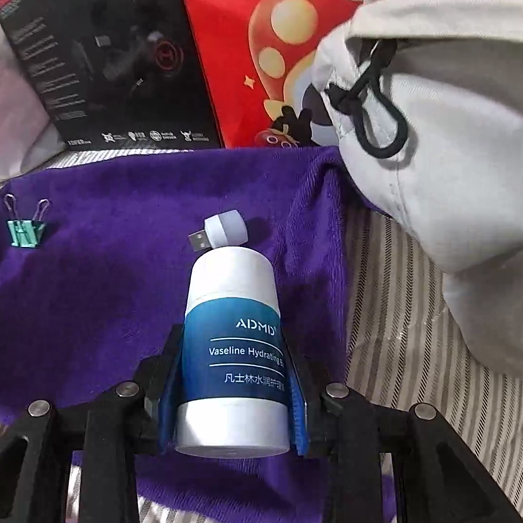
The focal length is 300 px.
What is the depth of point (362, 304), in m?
0.160
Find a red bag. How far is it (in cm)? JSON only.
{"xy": [254, 62], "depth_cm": 15.4}
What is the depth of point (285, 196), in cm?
18.8
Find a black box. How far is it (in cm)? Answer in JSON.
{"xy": [93, 20], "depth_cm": 15.8}
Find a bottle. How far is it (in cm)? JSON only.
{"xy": [233, 409], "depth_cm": 7.1}
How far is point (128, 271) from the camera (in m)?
0.195
